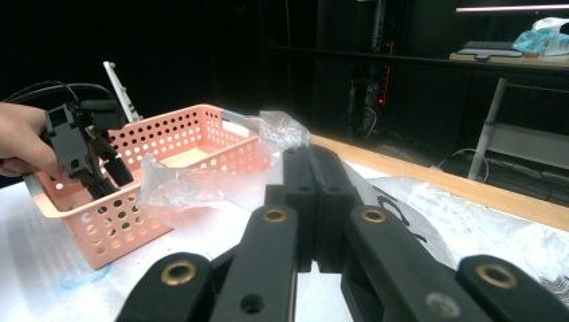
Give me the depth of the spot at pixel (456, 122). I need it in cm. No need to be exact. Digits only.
162
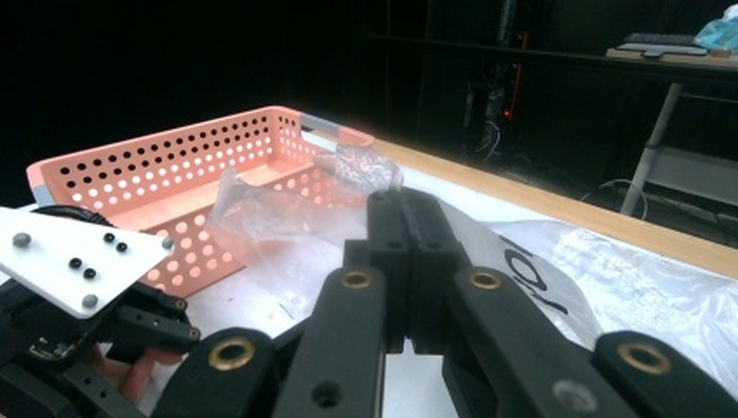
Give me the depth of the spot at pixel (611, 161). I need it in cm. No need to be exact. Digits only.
157
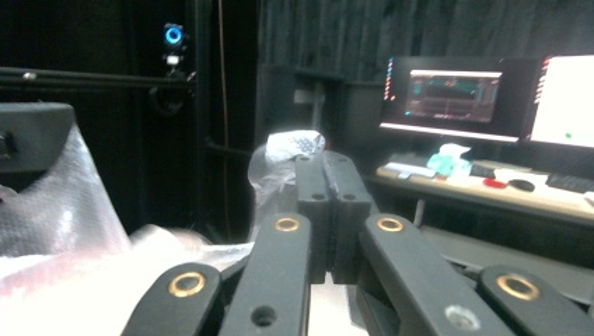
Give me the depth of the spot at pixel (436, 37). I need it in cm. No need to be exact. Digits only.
171
